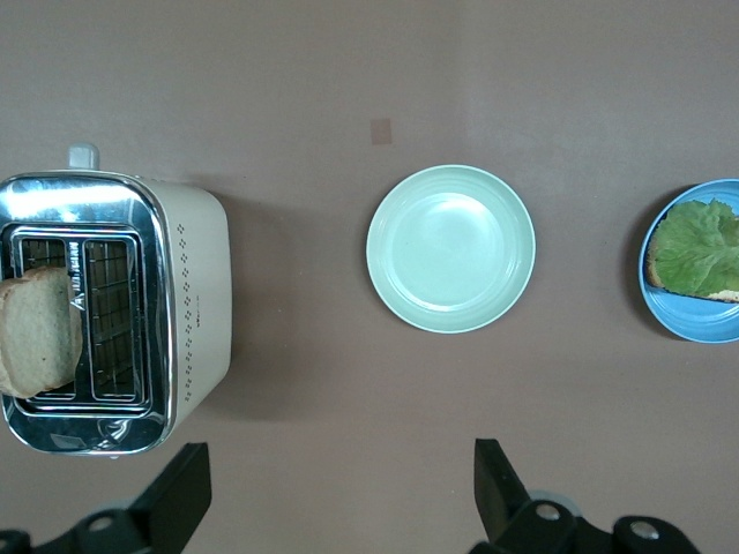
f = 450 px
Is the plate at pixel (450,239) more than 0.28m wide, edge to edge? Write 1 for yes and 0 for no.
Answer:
0
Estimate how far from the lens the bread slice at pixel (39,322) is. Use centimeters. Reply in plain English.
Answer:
In camera coordinates, the bread slice at pixel (39,322) has a depth of 36.3cm.
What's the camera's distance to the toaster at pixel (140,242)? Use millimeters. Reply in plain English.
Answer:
In camera coordinates, the toaster at pixel (140,242) has a depth of 368mm.
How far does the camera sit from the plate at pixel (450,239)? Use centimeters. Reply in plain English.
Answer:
The plate at pixel (450,239) has a depth from the camera of 54.3cm.
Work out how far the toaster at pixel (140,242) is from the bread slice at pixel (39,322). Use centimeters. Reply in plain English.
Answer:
In the real scene, the toaster at pixel (140,242) and the bread slice at pixel (39,322) are separated by 10.4cm, point to point.
